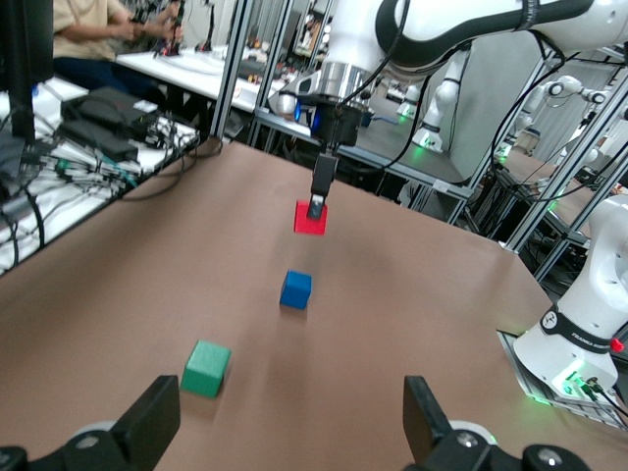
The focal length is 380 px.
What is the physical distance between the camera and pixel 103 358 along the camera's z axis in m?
0.510

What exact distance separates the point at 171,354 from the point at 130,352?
0.055 m

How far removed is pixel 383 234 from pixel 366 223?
0.064 meters

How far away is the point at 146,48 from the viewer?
240.2 centimetres

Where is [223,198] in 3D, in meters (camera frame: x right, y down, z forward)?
(-0.250, -0.109, 1.013)

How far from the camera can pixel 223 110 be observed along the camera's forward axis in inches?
52.08

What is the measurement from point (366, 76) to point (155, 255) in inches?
19.58

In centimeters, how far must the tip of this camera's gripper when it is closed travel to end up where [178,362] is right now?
44.1

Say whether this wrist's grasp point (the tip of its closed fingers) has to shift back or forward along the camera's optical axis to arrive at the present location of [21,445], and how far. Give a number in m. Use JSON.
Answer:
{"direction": "forward", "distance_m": 0.233}

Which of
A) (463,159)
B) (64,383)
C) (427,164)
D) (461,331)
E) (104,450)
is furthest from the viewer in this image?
(463,159)

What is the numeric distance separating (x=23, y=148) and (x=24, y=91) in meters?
0.118

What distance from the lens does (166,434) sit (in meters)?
0.137

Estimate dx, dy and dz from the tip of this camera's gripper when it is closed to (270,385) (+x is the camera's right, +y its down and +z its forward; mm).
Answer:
(-60, 156, 404)

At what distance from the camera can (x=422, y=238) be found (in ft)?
4.102

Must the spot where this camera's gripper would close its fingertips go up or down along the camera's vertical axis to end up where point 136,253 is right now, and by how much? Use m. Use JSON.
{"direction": "up", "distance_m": 0.036}

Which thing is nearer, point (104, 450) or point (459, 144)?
point (104, 450)

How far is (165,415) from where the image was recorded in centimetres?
13.6

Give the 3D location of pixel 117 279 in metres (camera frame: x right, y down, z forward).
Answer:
(-0.338, 0.067, 0.640)

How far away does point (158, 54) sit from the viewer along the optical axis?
227.4 cm

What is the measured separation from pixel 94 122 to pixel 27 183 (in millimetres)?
362

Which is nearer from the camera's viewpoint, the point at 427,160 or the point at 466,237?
the point at 466,237

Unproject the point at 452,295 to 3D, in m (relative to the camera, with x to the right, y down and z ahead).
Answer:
(0.356, 0.147, 0.995)

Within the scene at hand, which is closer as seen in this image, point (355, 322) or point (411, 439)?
point (411, 439)

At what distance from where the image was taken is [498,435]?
64.1 cm

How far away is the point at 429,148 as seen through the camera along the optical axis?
2.541m

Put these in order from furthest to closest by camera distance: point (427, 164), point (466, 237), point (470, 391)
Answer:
point (427, 164) → point (466, 237) → point (470, 391)

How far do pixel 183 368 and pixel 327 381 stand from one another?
8.82 inches
